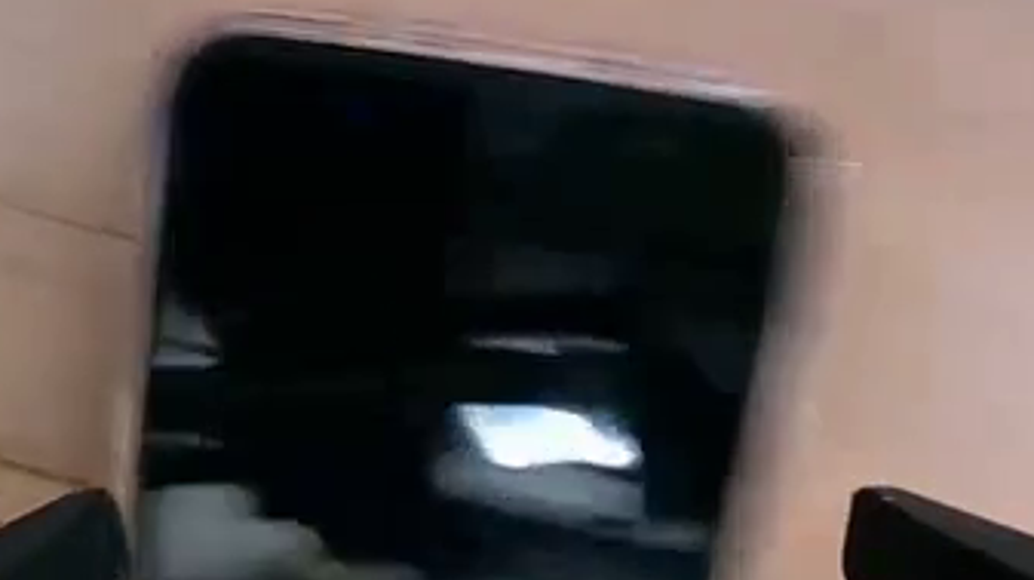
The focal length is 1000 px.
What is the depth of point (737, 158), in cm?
11.8
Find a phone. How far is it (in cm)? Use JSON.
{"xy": [443, 455], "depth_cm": 12.3}
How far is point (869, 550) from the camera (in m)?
0.10
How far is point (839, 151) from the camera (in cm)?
12.5
